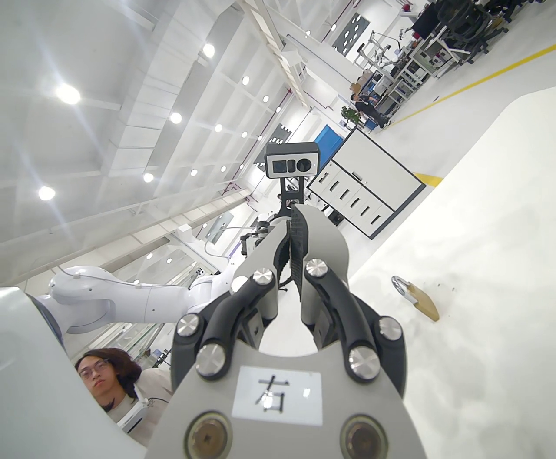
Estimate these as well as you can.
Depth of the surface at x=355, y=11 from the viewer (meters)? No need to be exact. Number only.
5.0
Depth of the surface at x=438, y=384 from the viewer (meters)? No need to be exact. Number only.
0.2
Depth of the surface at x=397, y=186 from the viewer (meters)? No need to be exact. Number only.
2.1
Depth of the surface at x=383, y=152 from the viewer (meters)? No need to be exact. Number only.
2.1
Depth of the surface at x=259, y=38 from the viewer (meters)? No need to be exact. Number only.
4.2
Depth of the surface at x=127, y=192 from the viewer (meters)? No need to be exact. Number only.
4.0
